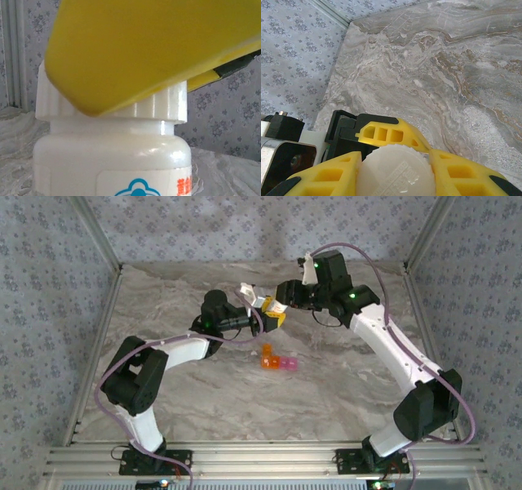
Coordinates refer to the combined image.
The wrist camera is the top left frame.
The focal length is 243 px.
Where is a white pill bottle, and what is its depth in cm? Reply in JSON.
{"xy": [90, 183], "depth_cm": 5.5}
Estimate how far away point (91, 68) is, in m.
0.046
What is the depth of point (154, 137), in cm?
6.0
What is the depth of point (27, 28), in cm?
65.9
